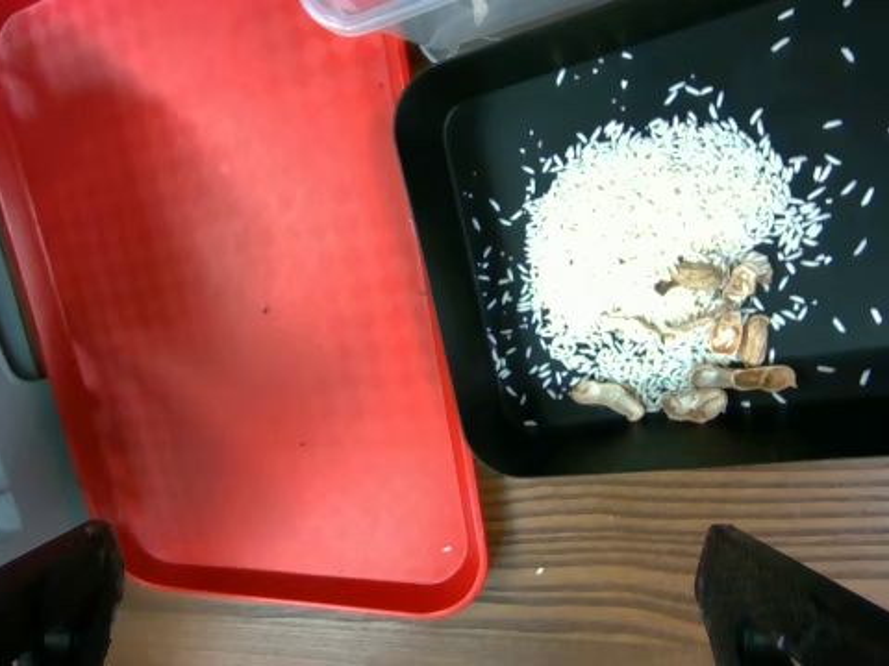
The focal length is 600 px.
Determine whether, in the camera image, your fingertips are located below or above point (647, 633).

Above

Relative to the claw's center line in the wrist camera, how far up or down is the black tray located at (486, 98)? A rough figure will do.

54 millimeters up

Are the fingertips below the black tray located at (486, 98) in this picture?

Yes

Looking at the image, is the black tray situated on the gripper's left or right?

Right

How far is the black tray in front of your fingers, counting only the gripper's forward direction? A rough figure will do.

About 228 millimeters

